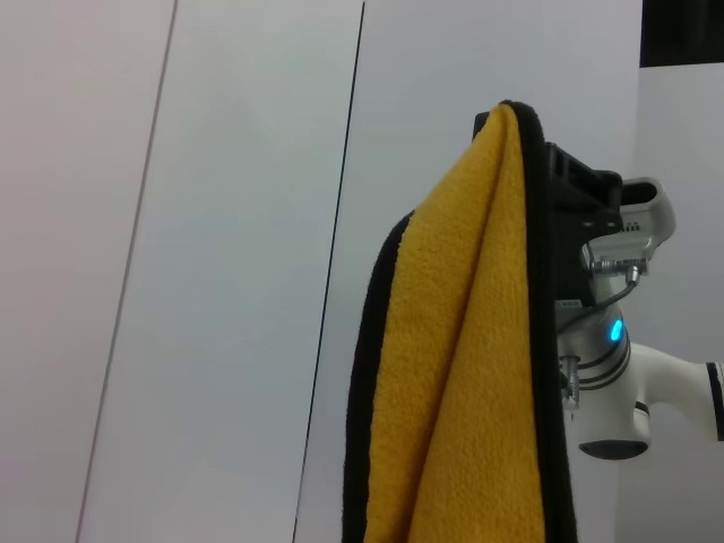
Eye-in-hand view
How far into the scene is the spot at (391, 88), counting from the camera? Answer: 0.964 m
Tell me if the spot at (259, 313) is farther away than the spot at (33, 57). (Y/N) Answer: Y
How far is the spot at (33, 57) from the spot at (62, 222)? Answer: 0.118 m
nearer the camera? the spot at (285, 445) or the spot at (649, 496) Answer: The spot at (285, 445)
